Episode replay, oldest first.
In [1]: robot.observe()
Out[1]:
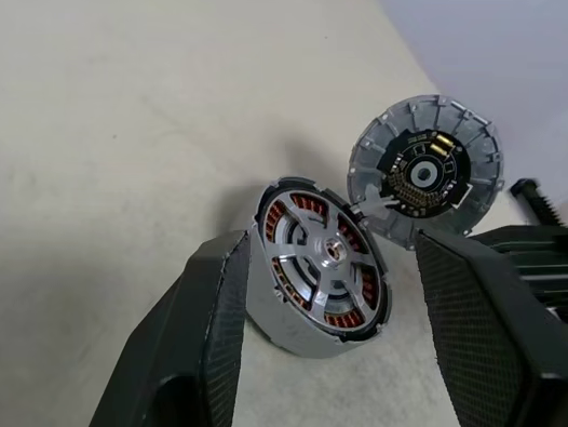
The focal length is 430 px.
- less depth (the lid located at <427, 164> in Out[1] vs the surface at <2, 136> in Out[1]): surface at <2, 136> in Out[1]
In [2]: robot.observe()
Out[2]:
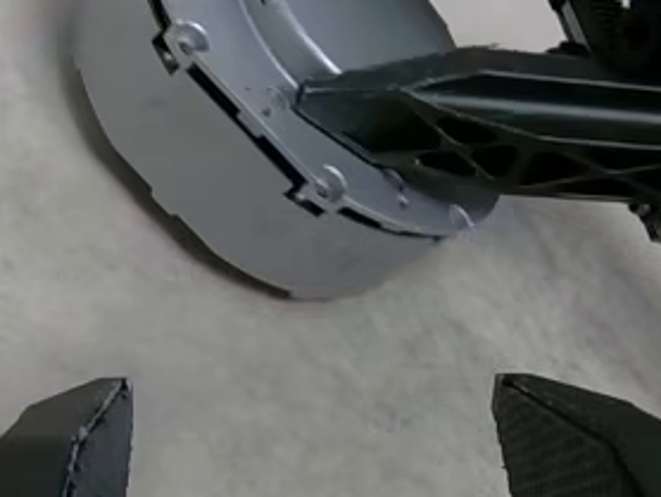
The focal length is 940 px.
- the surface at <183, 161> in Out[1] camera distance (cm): 21.3
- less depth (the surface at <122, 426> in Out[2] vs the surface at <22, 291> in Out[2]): surface at <122, 426> in Out[2]
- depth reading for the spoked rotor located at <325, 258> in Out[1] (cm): 21.0
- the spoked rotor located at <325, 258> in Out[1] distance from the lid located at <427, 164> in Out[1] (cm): 7.7
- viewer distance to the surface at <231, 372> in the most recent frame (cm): 18.1
